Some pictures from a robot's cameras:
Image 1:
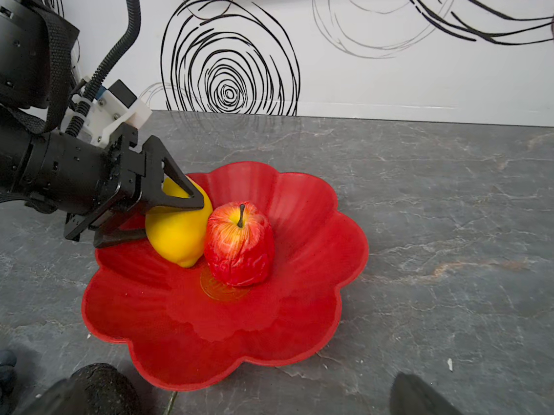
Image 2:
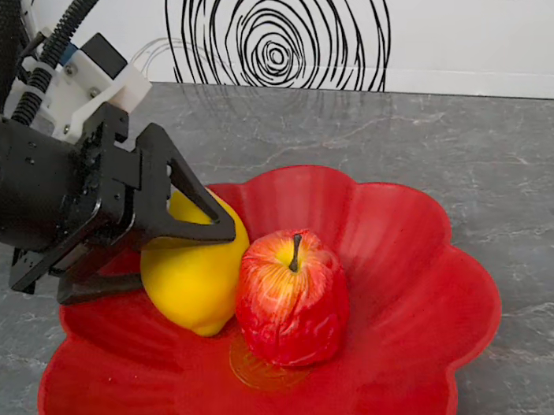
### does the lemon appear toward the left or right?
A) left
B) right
A

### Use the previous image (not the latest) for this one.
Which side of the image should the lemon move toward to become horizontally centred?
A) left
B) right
B

